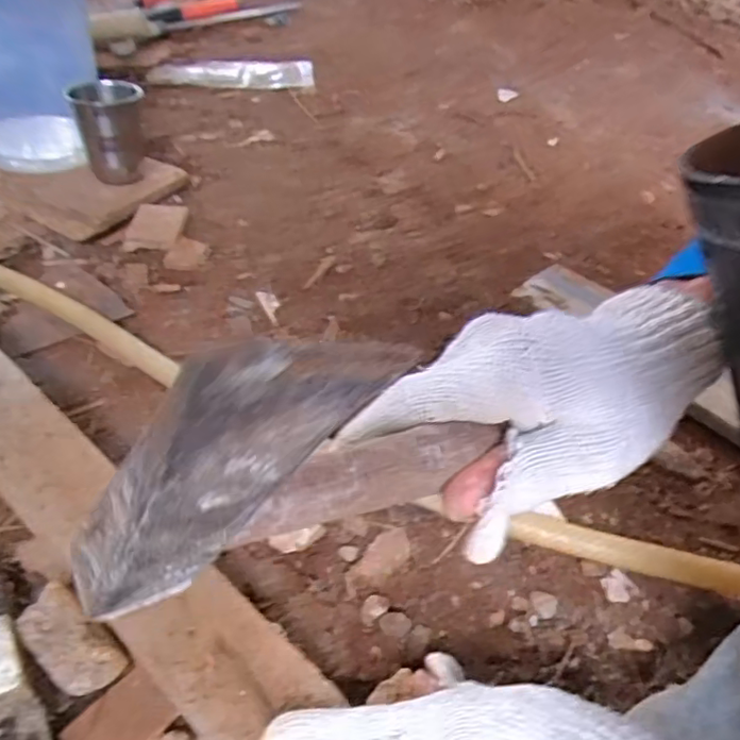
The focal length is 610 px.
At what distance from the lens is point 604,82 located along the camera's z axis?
101.4 cm

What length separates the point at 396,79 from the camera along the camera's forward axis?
929 mm

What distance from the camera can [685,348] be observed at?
0.267 meters

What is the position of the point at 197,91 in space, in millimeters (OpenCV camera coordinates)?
(-252, -406, 895)

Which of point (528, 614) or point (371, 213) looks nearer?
point (528, 614)

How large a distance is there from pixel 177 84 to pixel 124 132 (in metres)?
0.326

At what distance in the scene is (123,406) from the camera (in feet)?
1.580

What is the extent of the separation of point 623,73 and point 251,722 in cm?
112.0

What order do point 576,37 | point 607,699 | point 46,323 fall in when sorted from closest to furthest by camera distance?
point 607,699 < point 46,323 < point 576,37

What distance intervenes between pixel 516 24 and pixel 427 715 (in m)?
1.220

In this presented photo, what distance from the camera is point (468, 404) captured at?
0.775 ft

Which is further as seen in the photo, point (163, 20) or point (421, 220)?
point (163, 20)

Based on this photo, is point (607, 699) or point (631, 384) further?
point (607, 699)

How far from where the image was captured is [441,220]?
688 mm

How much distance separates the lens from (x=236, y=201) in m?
0.693

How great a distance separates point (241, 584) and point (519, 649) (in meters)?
0.172

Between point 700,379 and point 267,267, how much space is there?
447 mm

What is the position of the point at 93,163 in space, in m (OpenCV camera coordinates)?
(-0.306, -0.229, 0.679)

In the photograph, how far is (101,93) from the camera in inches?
26.20

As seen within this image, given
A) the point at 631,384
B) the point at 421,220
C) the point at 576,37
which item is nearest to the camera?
the point at 631,384

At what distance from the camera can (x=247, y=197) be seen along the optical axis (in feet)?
2.298

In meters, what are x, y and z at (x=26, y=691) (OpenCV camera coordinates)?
(-0.168, 0.157, 0.300)

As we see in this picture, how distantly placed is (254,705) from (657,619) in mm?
260
